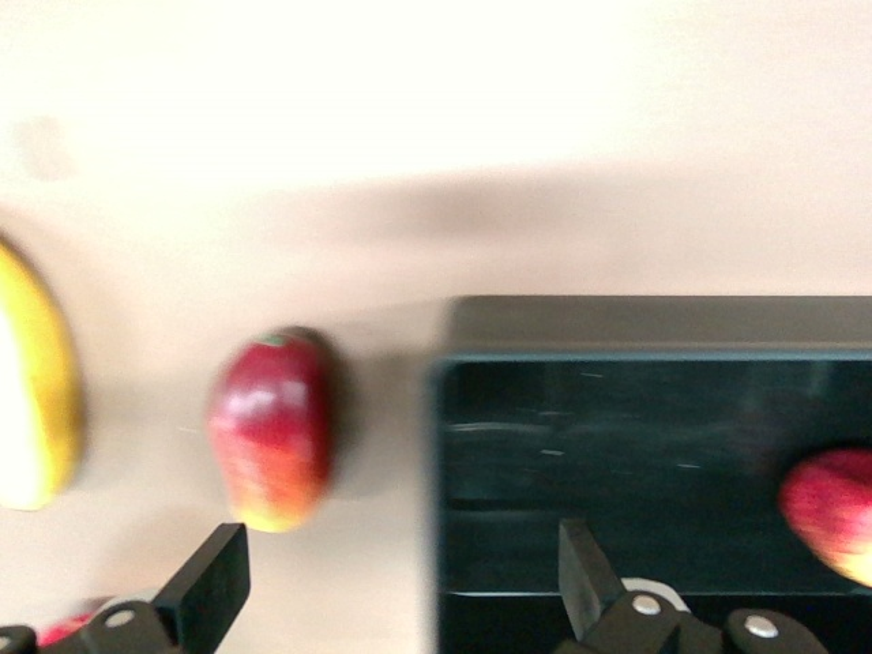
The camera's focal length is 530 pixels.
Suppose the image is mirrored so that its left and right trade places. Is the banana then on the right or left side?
Right
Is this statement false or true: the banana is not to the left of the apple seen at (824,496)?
False
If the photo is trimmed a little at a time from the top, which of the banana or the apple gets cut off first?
The banana
